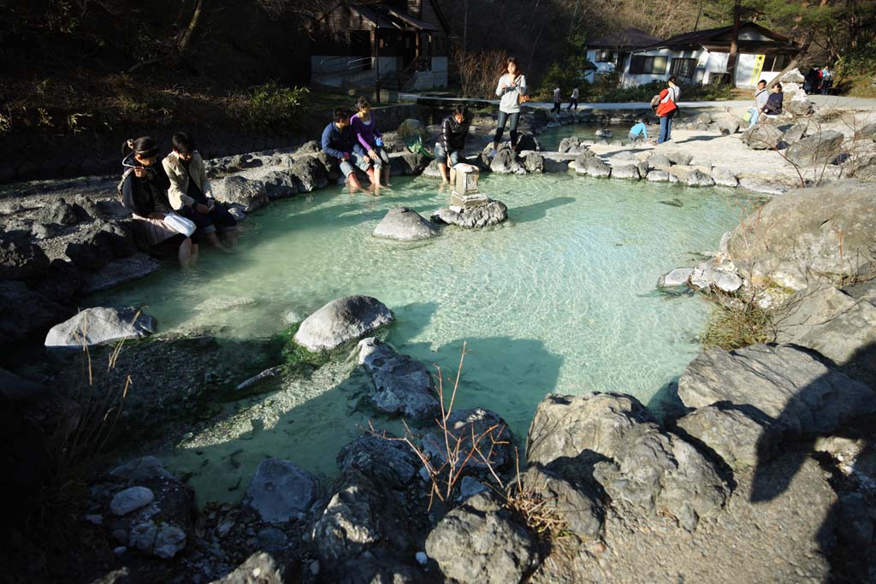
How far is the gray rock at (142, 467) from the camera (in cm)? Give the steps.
Edge pixels: (109, 475), (171, 472)
True size ≈ 36.8 cm
Size in the image = √((171 − 109)² + (475 − 472)²) = 62 px
Focal length ≈ 490 px
Depth = focal length × true size ÷ size in the image = 490 × 36.8 ÷ 62 = 290.8 cm
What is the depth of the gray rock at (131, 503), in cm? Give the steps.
Edge pixels: (109, 509), (153, 492)
True size ≈ 25.1 cm
Size in the image = √((153 − 109)² + (509 − 492)²) = 47 px
Depth = focal length × true size ÷ size in the image = 490 × 25.1 ÷ 47 = 261.7 cm
